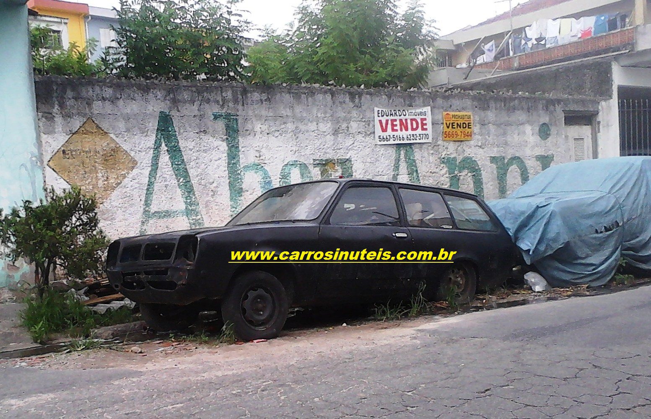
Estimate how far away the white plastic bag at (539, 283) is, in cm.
852.3
